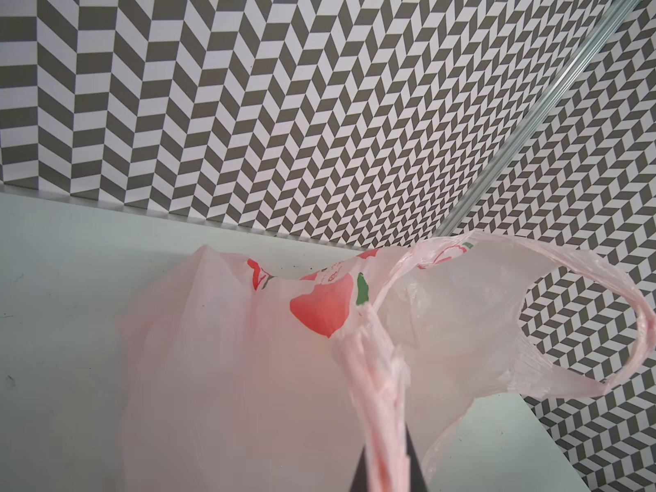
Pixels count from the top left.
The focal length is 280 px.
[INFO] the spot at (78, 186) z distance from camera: 0.40 meters
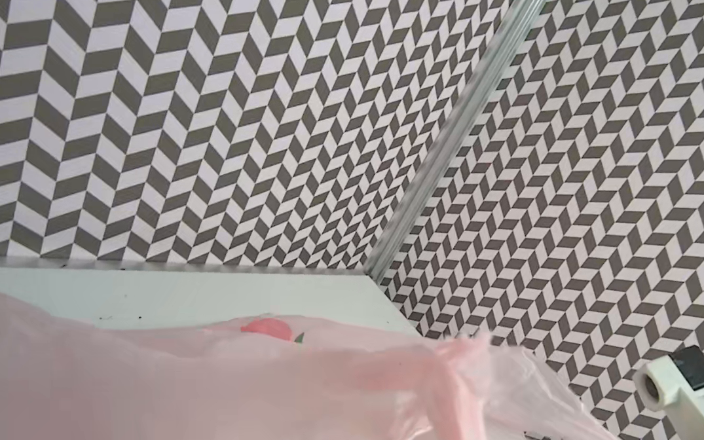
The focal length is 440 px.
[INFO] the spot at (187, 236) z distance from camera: 0.58 meters
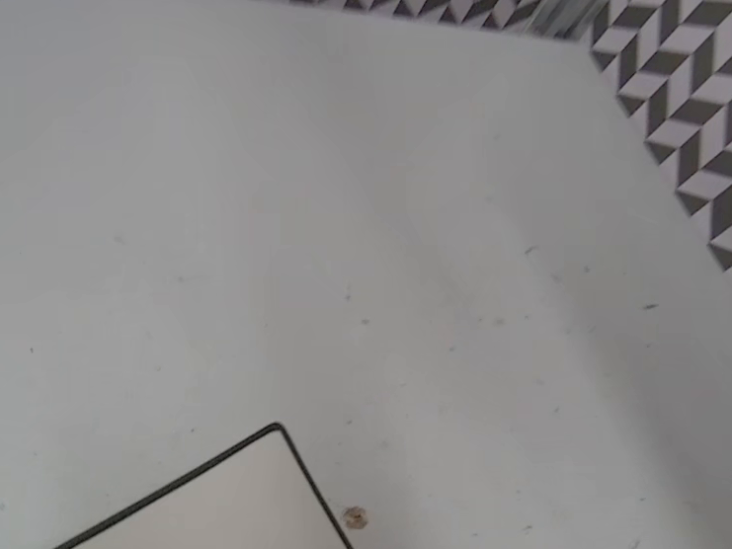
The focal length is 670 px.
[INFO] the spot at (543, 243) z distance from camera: 0.49 meters
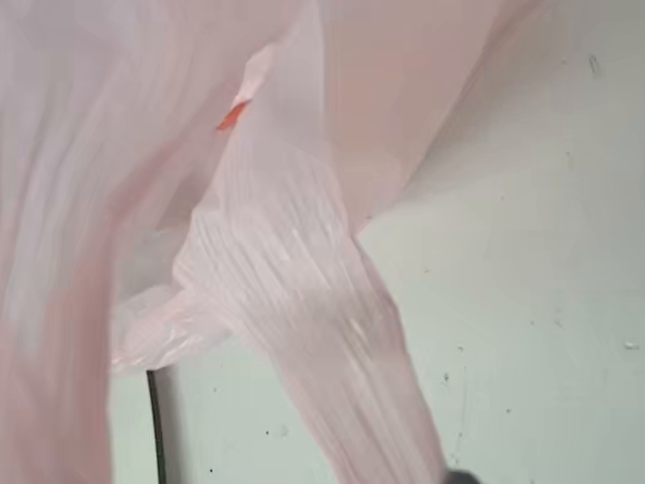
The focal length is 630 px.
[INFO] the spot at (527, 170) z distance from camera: 0.28 meters
